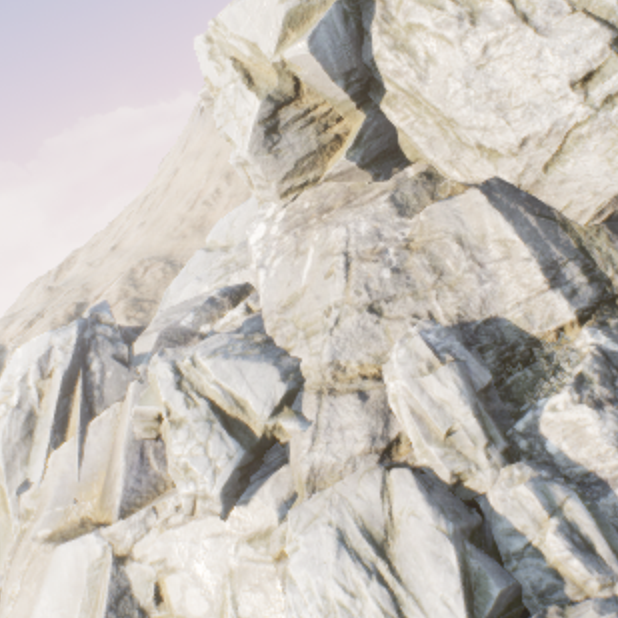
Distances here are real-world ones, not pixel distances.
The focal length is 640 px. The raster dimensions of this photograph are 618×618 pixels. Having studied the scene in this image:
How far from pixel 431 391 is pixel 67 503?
1297cm

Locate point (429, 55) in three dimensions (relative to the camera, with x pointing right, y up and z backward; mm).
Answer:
(3906, 8316, -19970)

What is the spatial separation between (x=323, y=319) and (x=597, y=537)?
945 cm

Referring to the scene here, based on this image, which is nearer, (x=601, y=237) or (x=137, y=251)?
(x=601, y=237)

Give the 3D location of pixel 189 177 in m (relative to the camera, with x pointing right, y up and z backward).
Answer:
(-11.74, 13.10, -61.34)

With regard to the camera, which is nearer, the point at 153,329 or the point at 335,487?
the point at 335,487

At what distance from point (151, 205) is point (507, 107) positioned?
50.6 metres

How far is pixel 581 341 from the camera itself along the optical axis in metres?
16.8

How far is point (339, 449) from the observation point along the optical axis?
58.8 ft

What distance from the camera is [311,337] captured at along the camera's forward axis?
66.8ft

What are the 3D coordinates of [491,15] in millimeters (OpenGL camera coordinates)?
(5492, 8904, -18353)

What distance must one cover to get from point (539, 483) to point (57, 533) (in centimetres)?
1492

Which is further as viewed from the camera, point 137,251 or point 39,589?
point 137,251

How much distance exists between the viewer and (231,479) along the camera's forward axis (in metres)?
18.7

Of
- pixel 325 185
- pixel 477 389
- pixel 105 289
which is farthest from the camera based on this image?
pixel 105 289

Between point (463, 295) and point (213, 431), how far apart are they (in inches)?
330

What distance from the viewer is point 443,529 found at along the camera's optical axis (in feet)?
48.8

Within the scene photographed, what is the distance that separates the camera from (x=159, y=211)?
198 feet

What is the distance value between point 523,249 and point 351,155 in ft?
23.7

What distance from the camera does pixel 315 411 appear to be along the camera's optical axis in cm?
1882

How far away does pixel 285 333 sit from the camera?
21.4 metres

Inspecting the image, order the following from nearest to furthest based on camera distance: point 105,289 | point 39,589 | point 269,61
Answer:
1. point 39,589
2. point 269,61
3. point 105,289

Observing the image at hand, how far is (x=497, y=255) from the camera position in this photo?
61.2 ft
